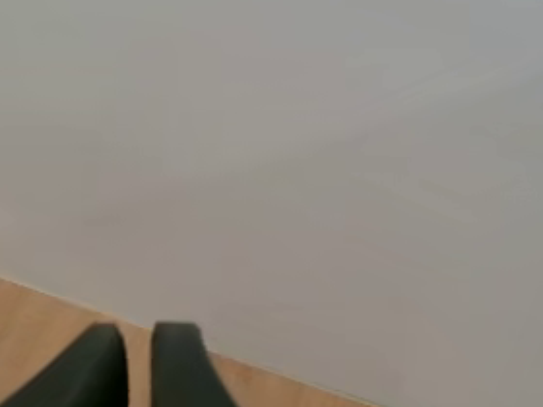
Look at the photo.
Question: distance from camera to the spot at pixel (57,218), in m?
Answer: 0.591

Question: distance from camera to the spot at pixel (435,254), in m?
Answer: 0.496

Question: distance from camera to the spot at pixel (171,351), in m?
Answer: 0.104

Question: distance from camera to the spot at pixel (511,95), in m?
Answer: 0.402

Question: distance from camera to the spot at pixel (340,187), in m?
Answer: 0.480

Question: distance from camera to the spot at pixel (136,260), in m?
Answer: 0.597

